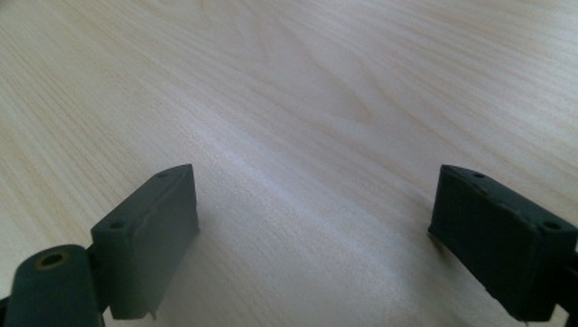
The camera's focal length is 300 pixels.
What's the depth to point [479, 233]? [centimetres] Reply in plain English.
The estimated depth of point [479, 233] from the camera is 7.2 cm.

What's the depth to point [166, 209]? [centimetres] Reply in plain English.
The estimated depth of point [166, 209] from the camera is 7.2 cm.

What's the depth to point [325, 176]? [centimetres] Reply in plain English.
The estimated depth of point [325, 176] from the camera is 11.1 cm.

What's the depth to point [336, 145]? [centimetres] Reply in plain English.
The estimated depth of point [336, 145] from the camera is 11.7 cm.

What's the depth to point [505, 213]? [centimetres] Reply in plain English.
The estimated depth of point [505, 213] from the camera is 6.4 cm.

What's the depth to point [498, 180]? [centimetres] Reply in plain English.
The estimated depth of point [498, 180] from the camera is 10.8 cm.

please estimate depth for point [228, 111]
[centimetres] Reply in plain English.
The camera's distance to point [228, 111] comes out to 12.6 cm.

